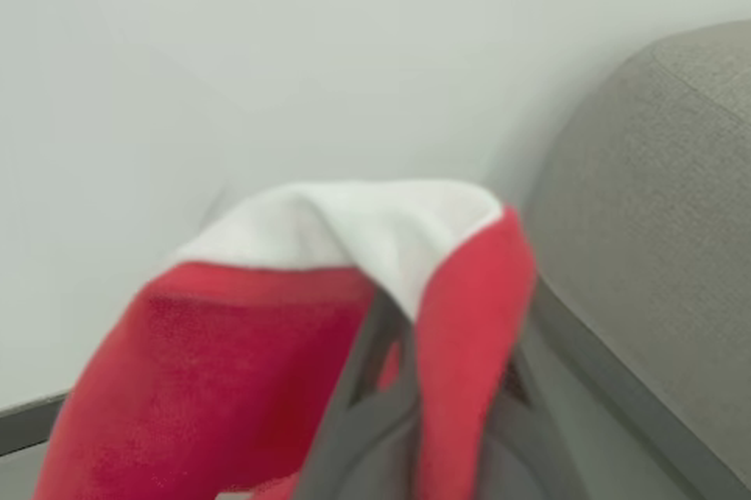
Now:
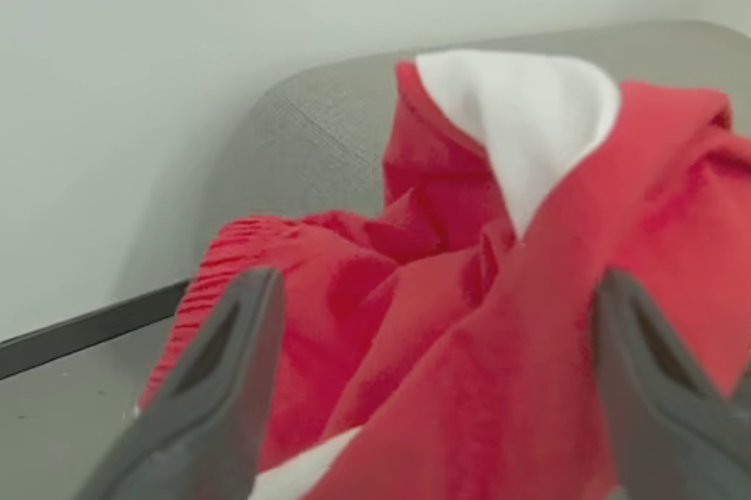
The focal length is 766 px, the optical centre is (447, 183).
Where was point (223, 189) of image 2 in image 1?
[577, 163]
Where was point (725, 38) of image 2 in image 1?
out of view
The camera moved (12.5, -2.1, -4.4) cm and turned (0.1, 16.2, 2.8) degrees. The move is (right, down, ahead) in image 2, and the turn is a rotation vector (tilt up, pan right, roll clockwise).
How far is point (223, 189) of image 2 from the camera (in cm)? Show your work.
In image 1: (577, 163)
Lens distortion: small
With the camera's turn undone = (577, 163) rotated by (-0.1, -16.2, -2.8) degrees = (358, 164)
Shift in x = 358 − 223 = 135 px
Pixels from centre = 358 − 447 = -89 px
Depth = (focal length × move right − pixels from centre × move ahead) ÷ shift = (766 × 12.5 − (-89) × (-4.4)) ÷ 135 = (9575 − 391.6) ÷ 135 = 9183.4 ÷ 135 = 68.0 cm
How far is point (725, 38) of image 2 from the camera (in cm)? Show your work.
In image 1: out of view, so can't triangulate
Depth ≈ 122.4 cm
